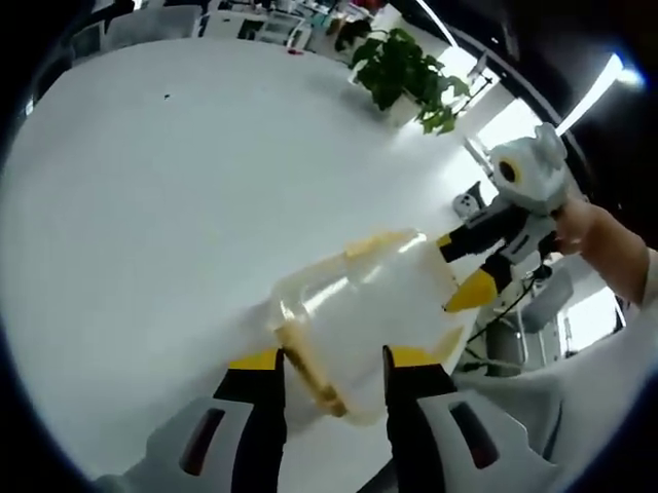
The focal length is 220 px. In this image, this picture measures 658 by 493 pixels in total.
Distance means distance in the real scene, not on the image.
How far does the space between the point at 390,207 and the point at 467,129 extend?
18.139ft

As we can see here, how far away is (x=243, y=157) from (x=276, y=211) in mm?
89

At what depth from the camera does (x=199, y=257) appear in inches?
6.46

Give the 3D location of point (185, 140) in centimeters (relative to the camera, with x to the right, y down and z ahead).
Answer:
(-18.9, -13.6, 20.4)

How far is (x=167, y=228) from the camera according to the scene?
15.6 cm

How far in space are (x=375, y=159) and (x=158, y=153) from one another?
1.217 feet

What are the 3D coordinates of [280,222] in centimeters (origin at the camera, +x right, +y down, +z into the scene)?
(-5.7, -2.6, 22.4)

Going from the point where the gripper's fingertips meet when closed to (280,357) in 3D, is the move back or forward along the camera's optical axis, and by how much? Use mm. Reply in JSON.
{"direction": "back", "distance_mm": 27}

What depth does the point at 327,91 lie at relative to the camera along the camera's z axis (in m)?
0.49

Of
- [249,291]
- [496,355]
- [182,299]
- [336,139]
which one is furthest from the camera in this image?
[496,355]

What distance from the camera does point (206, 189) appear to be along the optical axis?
19.4cm

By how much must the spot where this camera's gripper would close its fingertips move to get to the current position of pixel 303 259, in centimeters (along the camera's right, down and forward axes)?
(-2.8, -3.8, 9.3)

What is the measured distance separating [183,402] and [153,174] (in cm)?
22.2

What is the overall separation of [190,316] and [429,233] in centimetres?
37.7

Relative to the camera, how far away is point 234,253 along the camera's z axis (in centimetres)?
18.3

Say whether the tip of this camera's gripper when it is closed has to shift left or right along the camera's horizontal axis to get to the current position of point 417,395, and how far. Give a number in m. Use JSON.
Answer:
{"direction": "right", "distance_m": 0.032}

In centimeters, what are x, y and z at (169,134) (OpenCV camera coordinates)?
(-21.6, -14.8, 19.4)

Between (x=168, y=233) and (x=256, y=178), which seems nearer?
(x=168, y=233)

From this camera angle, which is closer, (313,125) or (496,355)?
(313,125)

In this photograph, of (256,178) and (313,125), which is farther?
(313,125)

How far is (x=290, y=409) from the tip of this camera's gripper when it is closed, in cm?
9.1

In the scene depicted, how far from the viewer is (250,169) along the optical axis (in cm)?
23.6

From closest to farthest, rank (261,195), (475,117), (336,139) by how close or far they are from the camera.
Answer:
(261,195), (336,139), (475,117)

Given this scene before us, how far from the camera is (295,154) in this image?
28.9 cm

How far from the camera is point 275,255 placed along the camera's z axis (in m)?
0.20

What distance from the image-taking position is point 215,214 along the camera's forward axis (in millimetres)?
189

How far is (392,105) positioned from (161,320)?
25.79 inches
